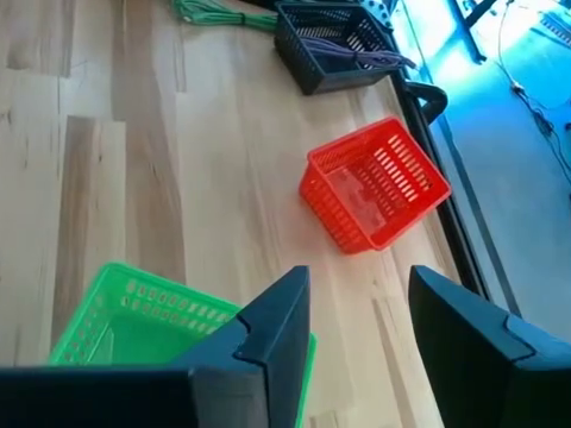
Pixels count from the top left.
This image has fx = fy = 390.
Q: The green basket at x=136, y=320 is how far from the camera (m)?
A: 0.288
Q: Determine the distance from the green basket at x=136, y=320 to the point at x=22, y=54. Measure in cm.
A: 24.9
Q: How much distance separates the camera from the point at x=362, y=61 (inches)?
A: 19.6
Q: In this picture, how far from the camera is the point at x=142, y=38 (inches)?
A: 16.2
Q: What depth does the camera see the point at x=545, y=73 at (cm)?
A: 320.7
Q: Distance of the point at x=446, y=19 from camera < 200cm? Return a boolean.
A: False
